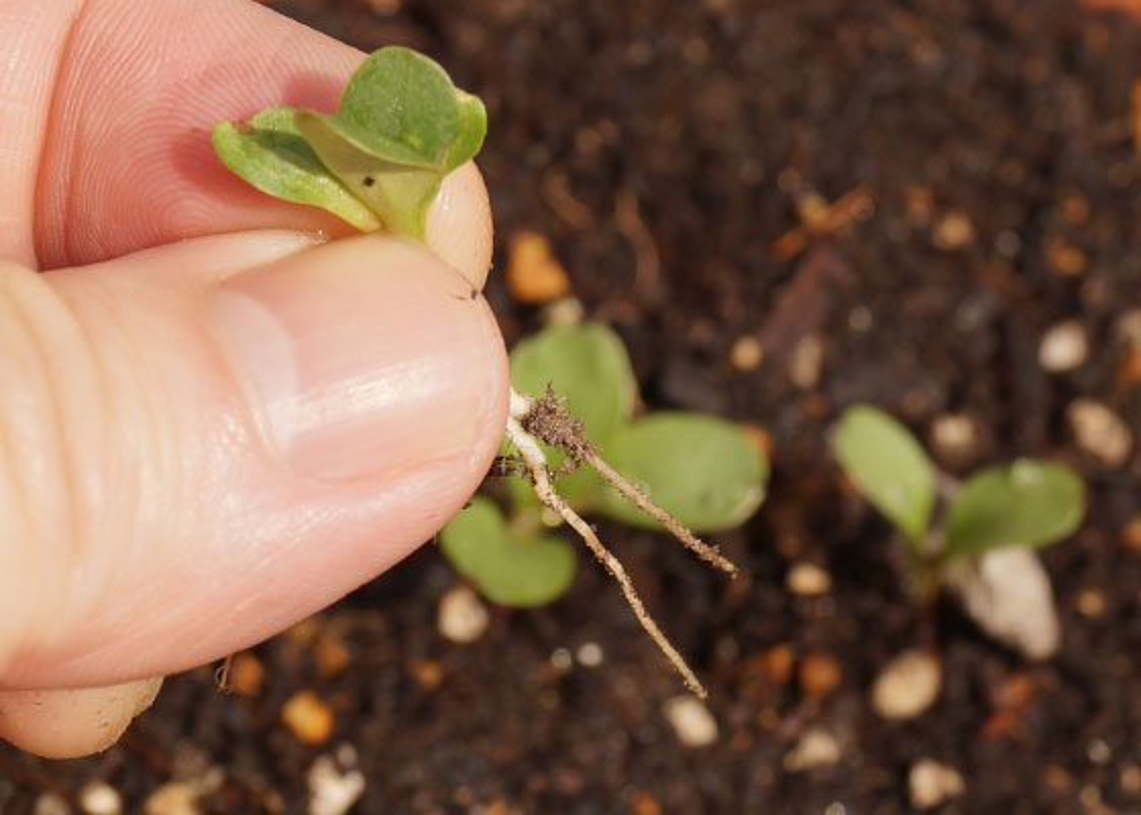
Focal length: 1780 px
* **the root near (581, 449) → the small white pebble near (907, 685) length:** 35 mm.
* **viewer distance to the small stone near (1009, 600):** 114 mm.
* **the small white pebble near (907, 685) z-depth:** 114 mm.
* **the root near (581, 449) depth value:** 91 mm.
* **the point at (820, 261) observed depth:** 128 mm.
* **the point at (661, 111) camera range:** 133 mm.
* **nearer the camera, the point at (769, 3) or the point at (887, 695):** The point at (887, 695).
* **line length the point at (769, 3) to the small stone near (1009, 600):** 52 mm.
